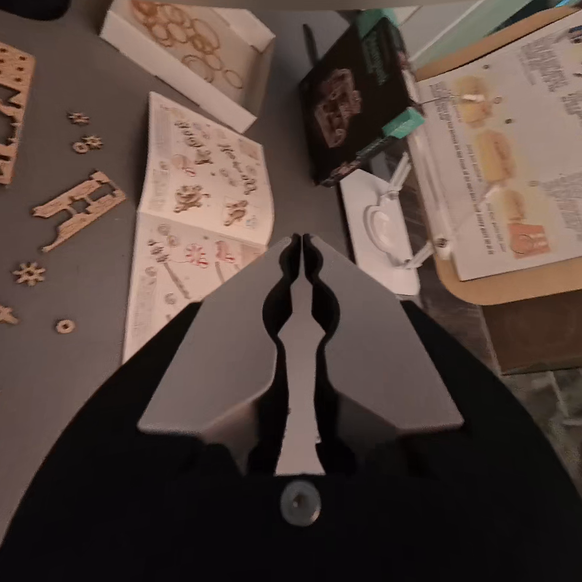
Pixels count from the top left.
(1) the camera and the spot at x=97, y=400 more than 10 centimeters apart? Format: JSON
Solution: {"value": false}
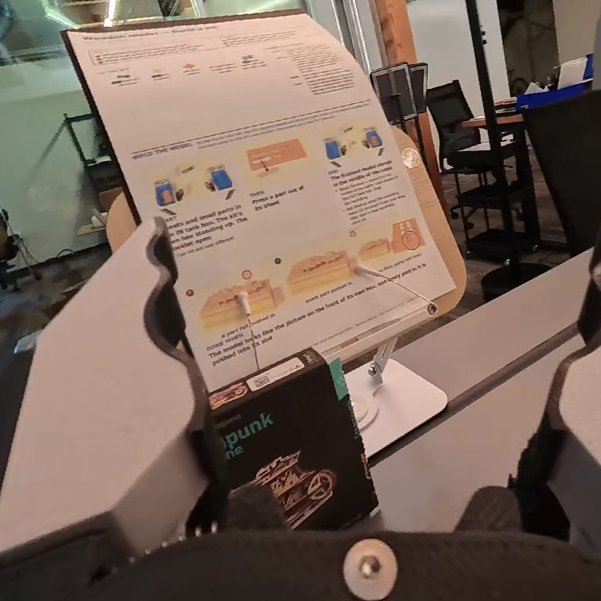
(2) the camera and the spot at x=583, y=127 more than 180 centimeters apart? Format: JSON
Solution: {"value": false}
